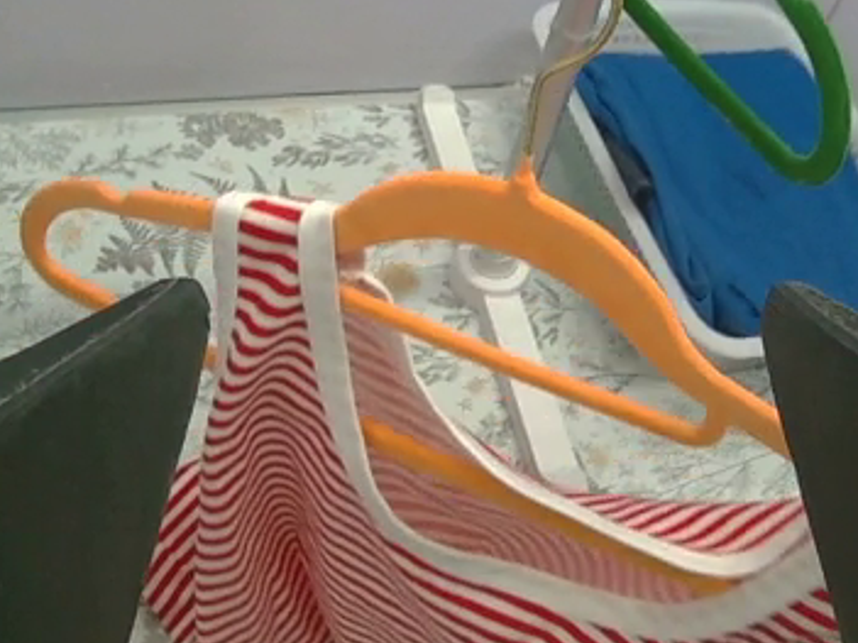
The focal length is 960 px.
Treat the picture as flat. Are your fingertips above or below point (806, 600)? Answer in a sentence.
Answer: In the picture, the fingertips are above point (806, 600).
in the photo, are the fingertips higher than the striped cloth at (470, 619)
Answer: Yes.
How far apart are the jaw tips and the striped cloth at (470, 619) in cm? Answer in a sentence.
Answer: The gap from the gripper tips to the striped cloth is around 24.9 centimeters.
